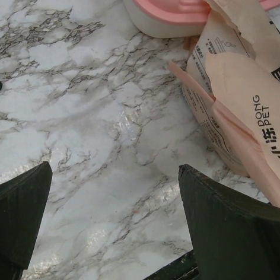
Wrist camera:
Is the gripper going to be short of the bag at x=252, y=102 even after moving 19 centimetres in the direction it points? No
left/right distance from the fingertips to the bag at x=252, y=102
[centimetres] Right 13.6 centimetres
